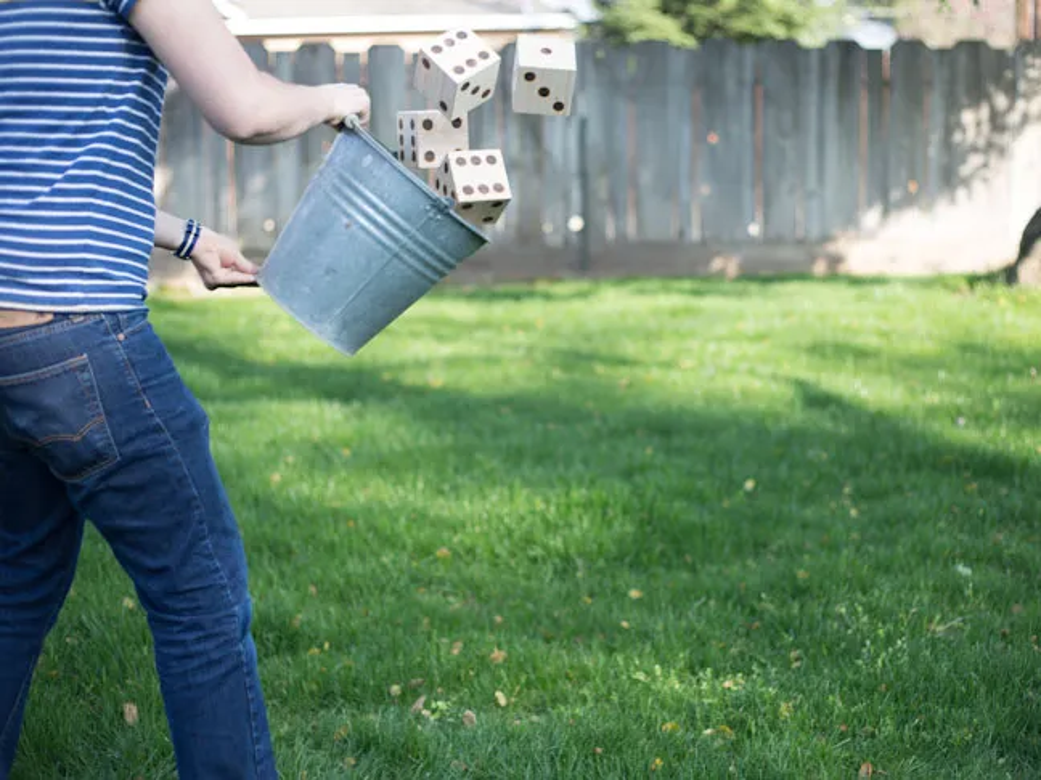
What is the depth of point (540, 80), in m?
2.832
